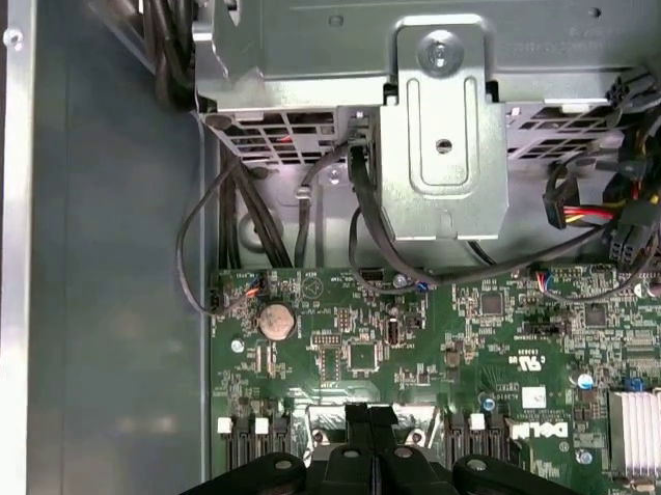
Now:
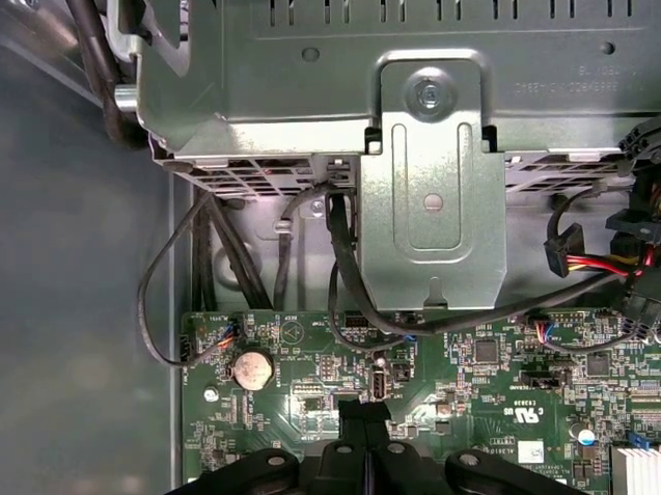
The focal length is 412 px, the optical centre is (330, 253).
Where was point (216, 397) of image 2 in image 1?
[242, 348]
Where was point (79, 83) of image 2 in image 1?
[136, 46]
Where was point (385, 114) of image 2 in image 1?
[401, 71]
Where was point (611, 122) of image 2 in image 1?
[599, 77]
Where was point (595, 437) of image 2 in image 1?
[593, 382]
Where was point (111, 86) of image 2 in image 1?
[167, 44]
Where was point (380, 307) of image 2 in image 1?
[398, 237]
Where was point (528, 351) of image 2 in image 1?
[530, 304]
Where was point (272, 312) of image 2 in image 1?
[293, 270]
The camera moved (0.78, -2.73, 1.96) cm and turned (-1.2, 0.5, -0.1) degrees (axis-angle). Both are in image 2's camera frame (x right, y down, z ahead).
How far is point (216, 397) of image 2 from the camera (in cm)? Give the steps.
In image 1: (242, 348)
Lens distortion: small
Corrected for the turn = (242, 348) rotated by (1.2, -0.5, 0.1) degrees = (238, 339)
Parallax in y = 339 − 397 = -58 px
Pixels from centre = 339 − 253 = 86 px
Depth = (focal length × move down − pixels from centre × move ahead) / parallax = (412 × (-2.73) − 86 × 1.96) / (-58) = (-1124.76 − 168.56) / (-58) = -1293.32 / (-58) = 22.3 cm
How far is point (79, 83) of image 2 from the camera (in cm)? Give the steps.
In image 1: (136, 46)
Lens distortion: small
Corrected for the turn = (136, 46) rotated by (1.2, -0.5, 0.1) degrees = (130, 34)
Parallax in x = 130 − 79 = 51 px
Pixels from centre = 130 − 330 = -200 px
Depth = (focal length × move right − pixels from centre × move ahead) / parallax = (412 × 0.78 − (-200) × 1.96) / 51 = (321.36 − (-392)) / 51 = 713.36 / 51 = 14.0 cm
